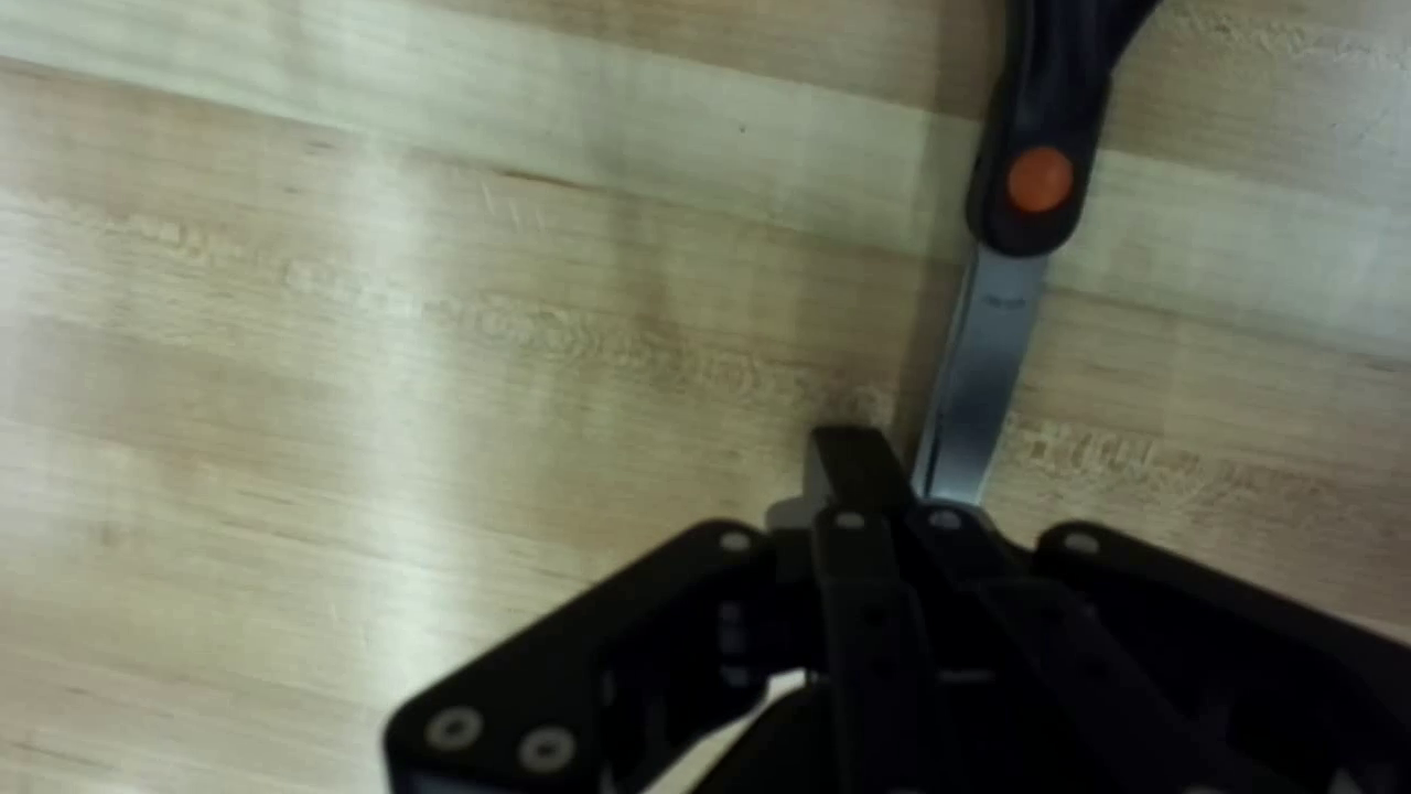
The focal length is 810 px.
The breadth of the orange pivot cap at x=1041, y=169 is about 1 centimetre.
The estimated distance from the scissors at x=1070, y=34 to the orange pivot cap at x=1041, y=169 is 2 centimetres.
